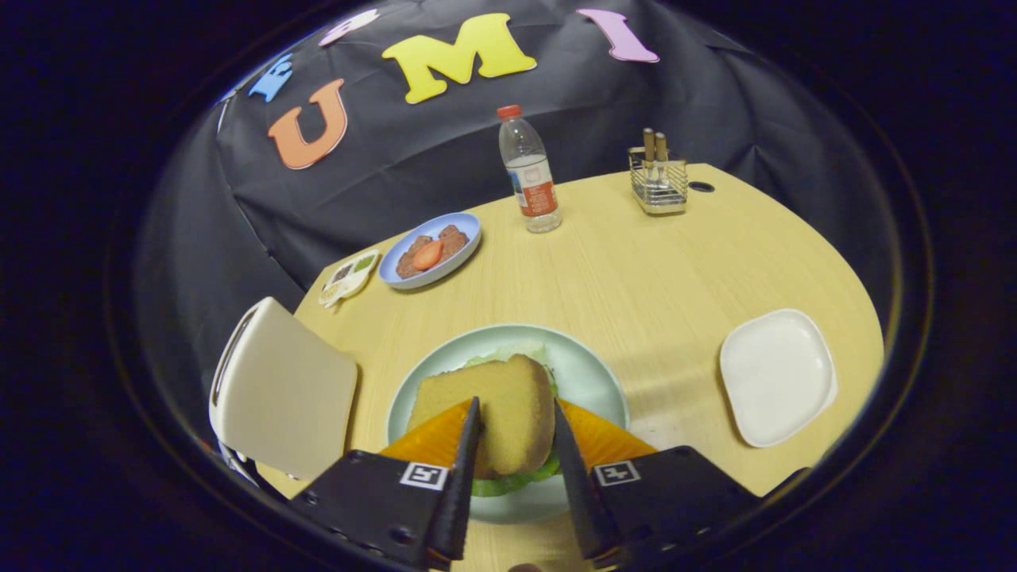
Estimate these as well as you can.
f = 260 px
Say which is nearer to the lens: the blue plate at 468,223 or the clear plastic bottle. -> The clear plastic bottle
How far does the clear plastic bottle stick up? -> 23.0cm
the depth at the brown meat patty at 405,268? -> 42.4cm
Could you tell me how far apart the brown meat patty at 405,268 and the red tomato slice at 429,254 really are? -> 5.5cm
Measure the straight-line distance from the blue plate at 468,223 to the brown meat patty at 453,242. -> 6.5cm
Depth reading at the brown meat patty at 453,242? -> 43.6cm
